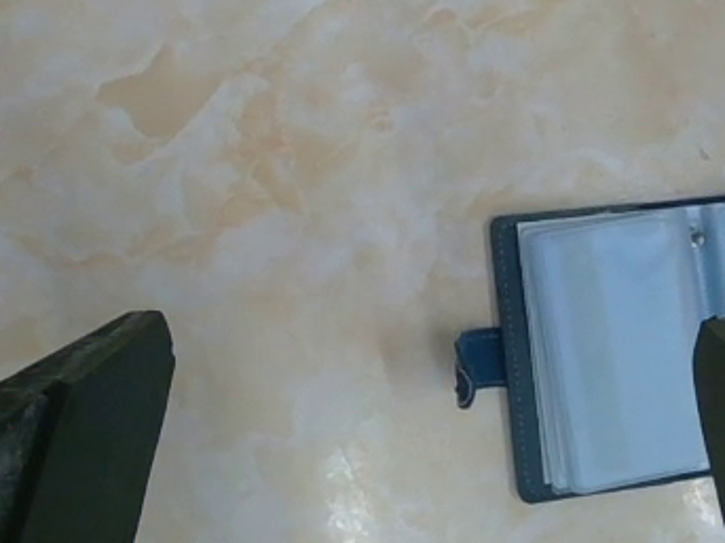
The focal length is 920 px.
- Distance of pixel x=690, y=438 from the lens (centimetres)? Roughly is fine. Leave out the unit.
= 32
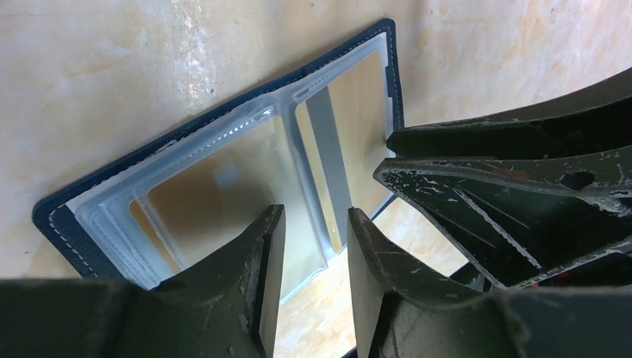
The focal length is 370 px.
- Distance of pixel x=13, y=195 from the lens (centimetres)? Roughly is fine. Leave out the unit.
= 10
